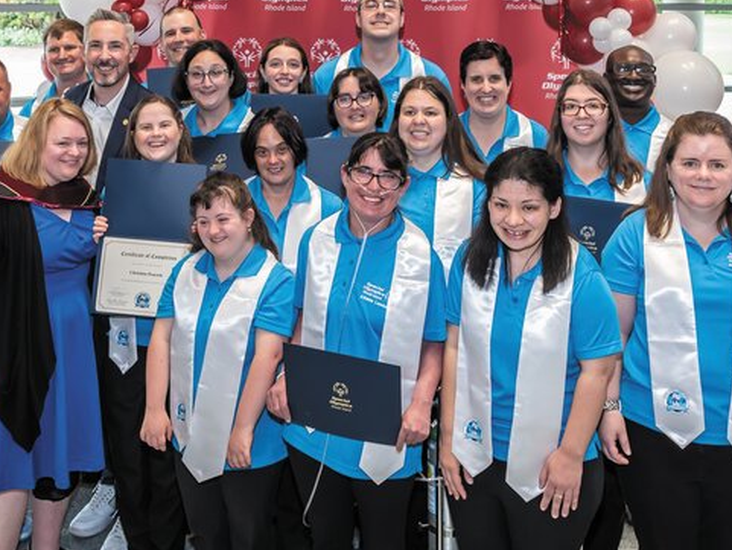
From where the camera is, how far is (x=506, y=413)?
2.77m

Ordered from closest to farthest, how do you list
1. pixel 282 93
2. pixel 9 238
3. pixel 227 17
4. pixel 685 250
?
1. pixel 685 250
2. pixel 9 238
3. pixel 282 93
4. pixel 227 17

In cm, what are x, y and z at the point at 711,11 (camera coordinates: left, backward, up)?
(-388, -1288, 296)

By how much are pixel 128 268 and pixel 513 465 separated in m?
1.40

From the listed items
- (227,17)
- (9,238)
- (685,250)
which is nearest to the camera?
(685,250)

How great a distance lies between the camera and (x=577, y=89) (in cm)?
348

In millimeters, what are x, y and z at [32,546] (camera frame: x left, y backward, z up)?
(1149, -3955, -933)

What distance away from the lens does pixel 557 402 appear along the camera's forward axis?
274cm

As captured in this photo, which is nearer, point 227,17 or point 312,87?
point 312,87

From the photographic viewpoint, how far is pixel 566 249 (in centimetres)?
272

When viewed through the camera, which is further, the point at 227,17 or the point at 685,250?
the point at 227,17

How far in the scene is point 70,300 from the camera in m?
3.60

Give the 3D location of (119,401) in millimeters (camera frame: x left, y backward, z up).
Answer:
(821, -3809, -420)

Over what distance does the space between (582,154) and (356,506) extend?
129 cm

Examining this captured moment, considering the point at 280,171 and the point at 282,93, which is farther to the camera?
the point at 282,93

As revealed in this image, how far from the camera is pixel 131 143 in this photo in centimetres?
367

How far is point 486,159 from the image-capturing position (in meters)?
3.98

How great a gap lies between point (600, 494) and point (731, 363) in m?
0.45

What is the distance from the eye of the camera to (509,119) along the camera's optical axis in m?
4.04

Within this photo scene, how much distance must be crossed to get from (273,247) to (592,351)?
3.11 feet

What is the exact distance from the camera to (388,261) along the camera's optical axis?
9.68 feet

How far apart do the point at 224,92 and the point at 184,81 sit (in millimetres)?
226

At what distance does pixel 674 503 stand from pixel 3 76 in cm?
265
